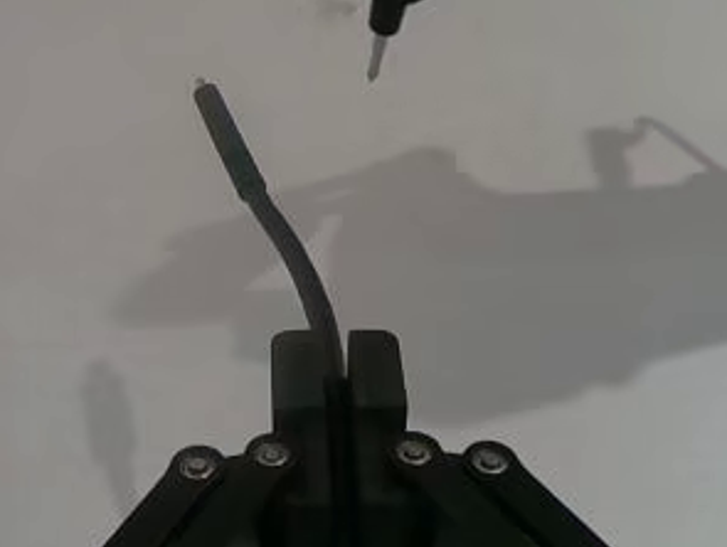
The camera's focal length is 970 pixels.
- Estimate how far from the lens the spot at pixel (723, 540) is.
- The camera is 252 millimetres from the spot at pixel (723, 540).
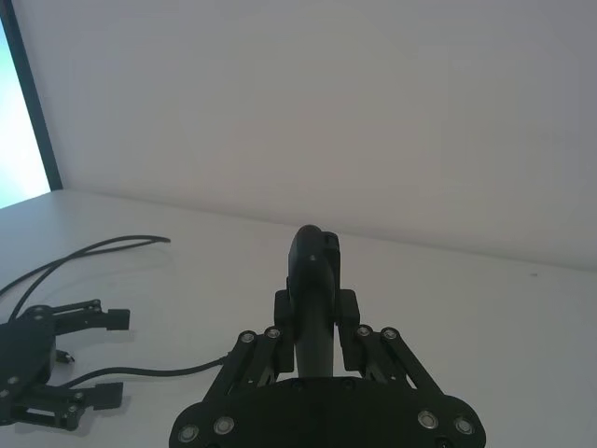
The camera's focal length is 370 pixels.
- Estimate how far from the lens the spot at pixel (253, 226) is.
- The camera is 609 millimetres from the spot at pixel (253, 226).
